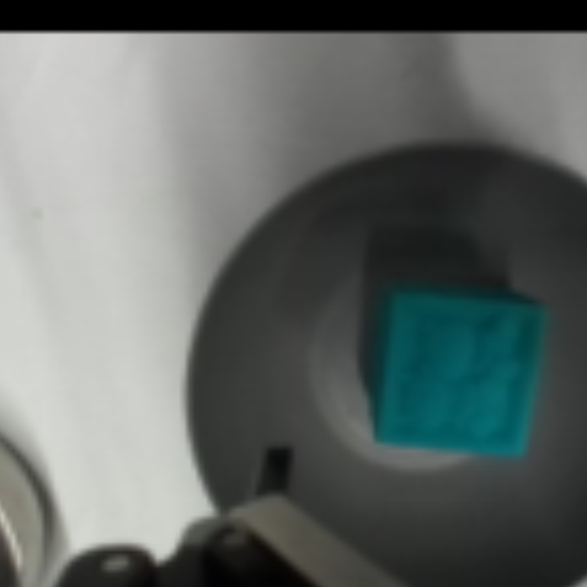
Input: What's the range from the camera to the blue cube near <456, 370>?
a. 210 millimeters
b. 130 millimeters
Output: a
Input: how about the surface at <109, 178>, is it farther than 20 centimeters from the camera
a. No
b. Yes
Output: b
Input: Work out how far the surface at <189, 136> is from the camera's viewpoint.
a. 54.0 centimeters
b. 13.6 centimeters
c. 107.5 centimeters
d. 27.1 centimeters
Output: d
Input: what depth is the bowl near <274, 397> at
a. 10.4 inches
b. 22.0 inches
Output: a
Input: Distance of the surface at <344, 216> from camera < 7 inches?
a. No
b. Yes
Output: a
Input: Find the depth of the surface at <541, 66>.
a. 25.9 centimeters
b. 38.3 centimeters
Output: a
